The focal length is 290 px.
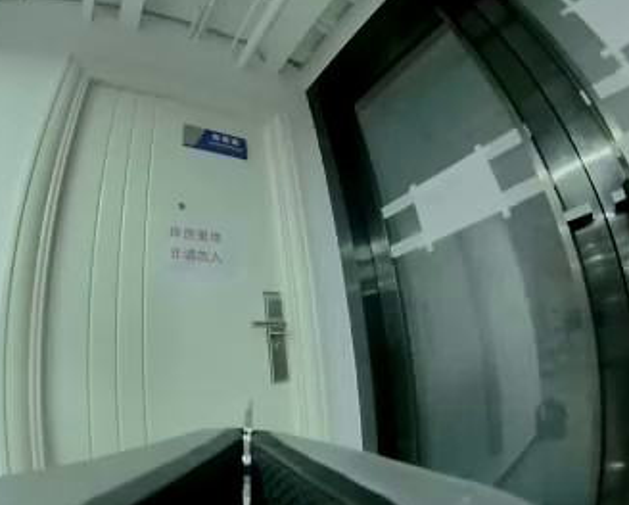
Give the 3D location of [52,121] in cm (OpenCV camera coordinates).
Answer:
(-83.0, -46.4, 67.0)

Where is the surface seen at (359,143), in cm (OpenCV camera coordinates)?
(23.4, -54.5, 143.6)

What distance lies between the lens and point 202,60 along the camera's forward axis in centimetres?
120.5

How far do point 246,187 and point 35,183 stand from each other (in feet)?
2.482

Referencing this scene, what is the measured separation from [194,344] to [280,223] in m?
0.577

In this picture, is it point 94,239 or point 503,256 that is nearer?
point 94,239

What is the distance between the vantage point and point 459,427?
901 millimetres

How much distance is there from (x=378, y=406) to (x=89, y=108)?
1608 millimetres

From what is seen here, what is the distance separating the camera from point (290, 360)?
3.260 feet

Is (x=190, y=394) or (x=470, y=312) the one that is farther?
(x=470, y=312)

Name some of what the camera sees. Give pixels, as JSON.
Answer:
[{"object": "key", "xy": [248, 421]}]

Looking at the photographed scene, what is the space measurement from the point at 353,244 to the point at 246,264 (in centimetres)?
50.0

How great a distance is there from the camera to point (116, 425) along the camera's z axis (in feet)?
1.910

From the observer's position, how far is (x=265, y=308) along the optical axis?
39.75 inches

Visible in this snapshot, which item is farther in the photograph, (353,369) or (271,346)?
(353,369)

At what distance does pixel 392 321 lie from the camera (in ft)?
3.910

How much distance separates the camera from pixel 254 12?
121.5 centimetres

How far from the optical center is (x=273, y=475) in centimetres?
7.8
